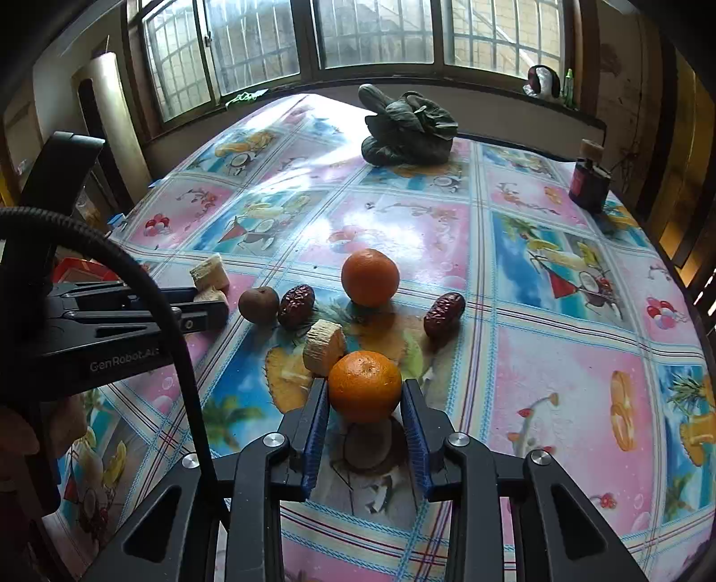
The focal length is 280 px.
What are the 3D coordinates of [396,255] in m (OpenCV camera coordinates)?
(0.027, -0.048, 0.204)

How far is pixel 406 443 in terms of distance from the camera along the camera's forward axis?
120 mm

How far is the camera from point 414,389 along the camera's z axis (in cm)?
10.9

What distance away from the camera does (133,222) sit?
11.56 inches

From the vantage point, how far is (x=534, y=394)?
12.6 cm

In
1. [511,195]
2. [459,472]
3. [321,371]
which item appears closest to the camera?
[459,472]

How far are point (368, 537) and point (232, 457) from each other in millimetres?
71

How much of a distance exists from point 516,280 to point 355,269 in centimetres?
11.9

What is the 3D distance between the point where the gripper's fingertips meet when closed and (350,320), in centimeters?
5.4

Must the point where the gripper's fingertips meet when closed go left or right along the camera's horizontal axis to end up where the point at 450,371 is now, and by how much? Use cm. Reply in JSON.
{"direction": "right", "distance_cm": 4.7}

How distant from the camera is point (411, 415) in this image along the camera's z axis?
9.4cm

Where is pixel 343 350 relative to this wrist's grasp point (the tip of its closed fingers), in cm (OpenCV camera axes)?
(-1.0, -1.9, 1.7)

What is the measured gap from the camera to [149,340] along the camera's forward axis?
93mm

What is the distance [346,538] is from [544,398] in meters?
0.123

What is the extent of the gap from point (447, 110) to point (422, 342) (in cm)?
117.7

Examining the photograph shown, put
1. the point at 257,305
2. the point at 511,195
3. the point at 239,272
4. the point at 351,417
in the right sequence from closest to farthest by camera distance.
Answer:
the point at 351,417
the point at 257,305
the point at 239,272
the point at 511,195

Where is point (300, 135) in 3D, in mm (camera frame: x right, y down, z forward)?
(-99, -303, 379)

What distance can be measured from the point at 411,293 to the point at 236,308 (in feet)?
0.405

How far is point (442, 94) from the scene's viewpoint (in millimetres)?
818

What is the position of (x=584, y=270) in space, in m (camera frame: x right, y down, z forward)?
(0.197, -0.043, 0.181)

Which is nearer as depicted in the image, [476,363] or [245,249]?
[476,363]

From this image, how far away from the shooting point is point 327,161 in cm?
36.0

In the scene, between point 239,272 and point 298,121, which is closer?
point 239,272

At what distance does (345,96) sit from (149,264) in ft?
3.841

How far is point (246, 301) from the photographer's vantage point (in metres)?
0.160

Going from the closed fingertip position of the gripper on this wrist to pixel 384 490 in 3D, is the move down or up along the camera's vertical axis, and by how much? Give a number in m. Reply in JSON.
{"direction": "down", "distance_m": 0.041}
